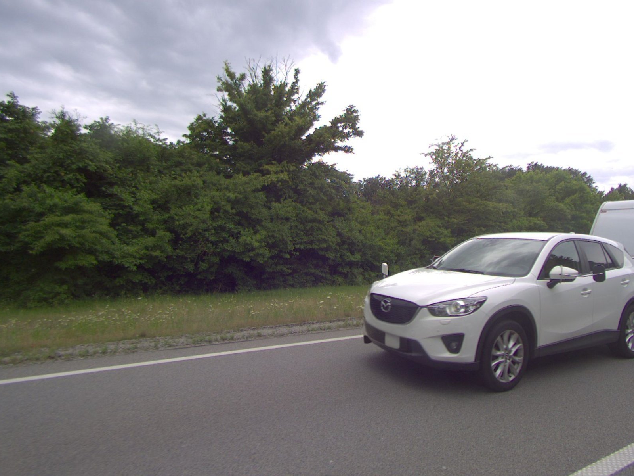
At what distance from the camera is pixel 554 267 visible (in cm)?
502

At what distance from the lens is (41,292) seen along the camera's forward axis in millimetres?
11663

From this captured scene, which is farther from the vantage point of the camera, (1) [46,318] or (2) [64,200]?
(2) [64,200]

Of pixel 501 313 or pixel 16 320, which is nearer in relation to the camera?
pixel 501 313

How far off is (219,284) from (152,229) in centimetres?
330

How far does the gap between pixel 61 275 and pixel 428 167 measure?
22126 mm

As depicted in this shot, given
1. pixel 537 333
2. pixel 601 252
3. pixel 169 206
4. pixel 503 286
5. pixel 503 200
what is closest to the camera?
pixel 537 333

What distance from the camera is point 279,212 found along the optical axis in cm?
1616

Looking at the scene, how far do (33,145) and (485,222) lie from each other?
1057 inches

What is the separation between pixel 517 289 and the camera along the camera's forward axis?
4.61 m

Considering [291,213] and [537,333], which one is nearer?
[537,333]

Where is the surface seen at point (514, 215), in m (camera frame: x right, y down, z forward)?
(13.91, -1.49, 26.84)

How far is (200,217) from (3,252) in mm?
5967

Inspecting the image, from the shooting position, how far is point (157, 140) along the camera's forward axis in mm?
18374

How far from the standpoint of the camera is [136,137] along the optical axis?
16825 millimetres

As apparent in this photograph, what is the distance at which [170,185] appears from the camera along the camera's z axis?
15.4m

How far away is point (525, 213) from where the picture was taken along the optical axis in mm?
29533

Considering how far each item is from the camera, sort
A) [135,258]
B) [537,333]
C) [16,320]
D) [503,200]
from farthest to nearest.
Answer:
[503,200] → [135,258] → [16,320] → [537,333]

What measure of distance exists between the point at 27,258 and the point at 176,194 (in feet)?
17.2

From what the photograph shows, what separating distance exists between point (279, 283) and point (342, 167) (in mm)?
9860

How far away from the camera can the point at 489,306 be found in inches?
191

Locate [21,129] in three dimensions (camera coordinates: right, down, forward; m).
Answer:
(-11.37, -4.01, 15.62)

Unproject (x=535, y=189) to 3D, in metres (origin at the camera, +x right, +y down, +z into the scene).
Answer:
(19.20, -4.07, 33.42)
